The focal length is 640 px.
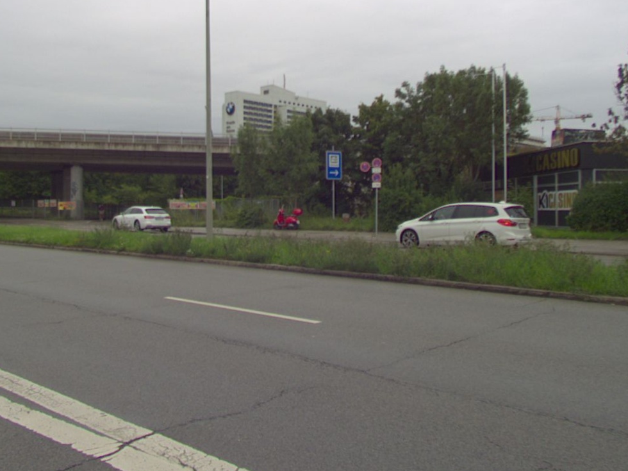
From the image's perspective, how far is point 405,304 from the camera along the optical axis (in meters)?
9.34

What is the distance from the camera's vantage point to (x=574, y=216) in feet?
91.8

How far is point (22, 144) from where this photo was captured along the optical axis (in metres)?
56.9

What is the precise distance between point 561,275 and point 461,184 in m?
26.3

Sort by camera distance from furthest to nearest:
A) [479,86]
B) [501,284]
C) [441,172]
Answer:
[441,172]
[479,86]
[501,284]

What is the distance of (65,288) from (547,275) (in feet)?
25.6

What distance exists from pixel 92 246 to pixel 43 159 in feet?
159

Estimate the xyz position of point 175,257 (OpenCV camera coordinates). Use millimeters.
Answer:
(-3364, 511, 15269)

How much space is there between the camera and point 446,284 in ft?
35.5

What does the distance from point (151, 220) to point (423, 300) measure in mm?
26623

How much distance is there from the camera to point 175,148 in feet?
194

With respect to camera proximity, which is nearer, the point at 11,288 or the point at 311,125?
the point at 11,288

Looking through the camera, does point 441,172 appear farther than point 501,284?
Yes

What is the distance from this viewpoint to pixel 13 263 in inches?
577

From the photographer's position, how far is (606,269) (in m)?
11.1

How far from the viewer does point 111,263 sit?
14.9 m

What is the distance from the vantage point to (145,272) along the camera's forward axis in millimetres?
13000

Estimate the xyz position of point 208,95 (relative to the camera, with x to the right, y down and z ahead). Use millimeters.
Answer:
(-2822, -3619, 16676)

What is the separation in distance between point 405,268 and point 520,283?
1.94m

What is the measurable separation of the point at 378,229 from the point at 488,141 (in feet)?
26.8

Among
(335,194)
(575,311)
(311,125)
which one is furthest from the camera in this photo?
(335,194)

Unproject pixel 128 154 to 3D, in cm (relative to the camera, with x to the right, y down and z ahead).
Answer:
(-1849, -779, 6176)

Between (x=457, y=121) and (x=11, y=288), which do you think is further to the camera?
(x=457, y=121)
